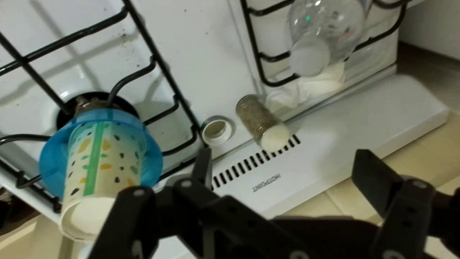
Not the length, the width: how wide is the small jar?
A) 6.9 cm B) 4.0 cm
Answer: B
